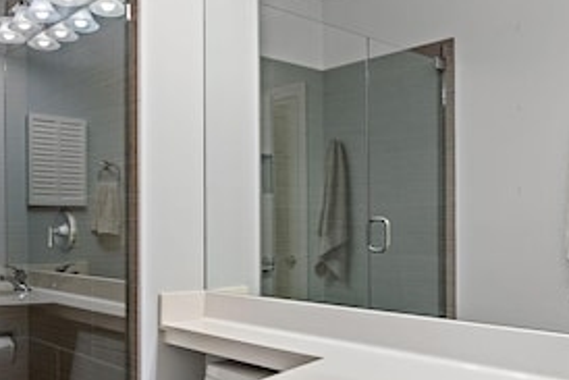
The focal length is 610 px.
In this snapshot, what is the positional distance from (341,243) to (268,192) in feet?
1.21

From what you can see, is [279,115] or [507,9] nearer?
[507,9]

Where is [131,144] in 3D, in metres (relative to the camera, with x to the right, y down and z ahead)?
(-0.51, -0.15, 1.98)

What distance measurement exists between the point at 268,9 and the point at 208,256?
84cm

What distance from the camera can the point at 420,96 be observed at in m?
1.65

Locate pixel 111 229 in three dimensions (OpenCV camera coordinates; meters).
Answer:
(-0.60, 0.14, 2.01)

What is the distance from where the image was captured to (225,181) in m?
2.12

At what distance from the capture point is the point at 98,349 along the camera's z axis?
79.7 inches

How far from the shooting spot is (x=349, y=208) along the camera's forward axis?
181 centimetres

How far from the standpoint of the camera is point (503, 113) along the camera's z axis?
149cm

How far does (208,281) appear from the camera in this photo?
81.6 inches

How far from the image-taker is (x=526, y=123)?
146 centimetres

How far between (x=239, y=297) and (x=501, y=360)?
33.2 inches

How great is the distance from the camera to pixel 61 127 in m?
2.17

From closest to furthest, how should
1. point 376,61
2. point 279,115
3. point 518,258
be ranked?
point 518,258, point 376,61, point 279,115

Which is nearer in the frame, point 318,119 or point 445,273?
point 445,273

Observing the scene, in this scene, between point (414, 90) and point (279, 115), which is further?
point (279, 115)

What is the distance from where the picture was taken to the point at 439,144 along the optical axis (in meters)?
1.59

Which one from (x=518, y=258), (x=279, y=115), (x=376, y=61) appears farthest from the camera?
(x=279, y=115)

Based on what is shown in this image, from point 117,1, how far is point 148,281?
0.95 metres

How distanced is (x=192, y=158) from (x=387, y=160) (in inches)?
27.6

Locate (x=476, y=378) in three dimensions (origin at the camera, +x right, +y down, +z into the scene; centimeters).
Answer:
(40, 41, 132)

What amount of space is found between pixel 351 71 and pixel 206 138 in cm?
58
